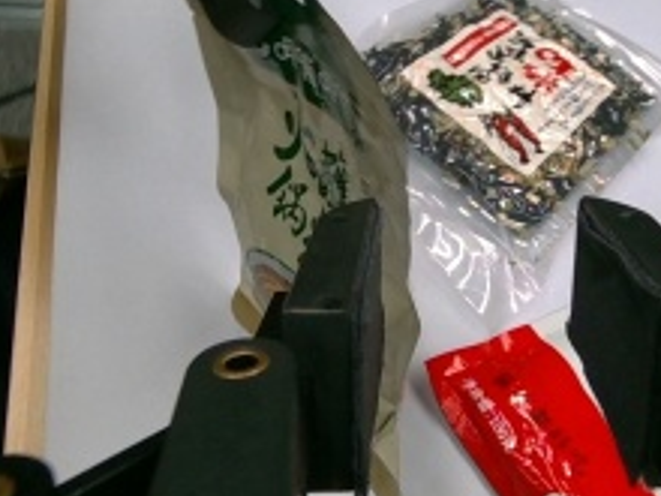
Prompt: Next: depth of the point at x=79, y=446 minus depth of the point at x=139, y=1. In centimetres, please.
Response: Roughly -13.8 centimeters

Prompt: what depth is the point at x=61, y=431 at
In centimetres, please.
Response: Roughly 27.8 centimeters

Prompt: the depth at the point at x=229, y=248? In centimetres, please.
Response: Roughly 32.9 centimeters

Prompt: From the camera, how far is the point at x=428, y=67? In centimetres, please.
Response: Roughly 39.2 centimeters

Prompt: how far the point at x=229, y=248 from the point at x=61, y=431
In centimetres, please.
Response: Roughly 10.4 centimeters

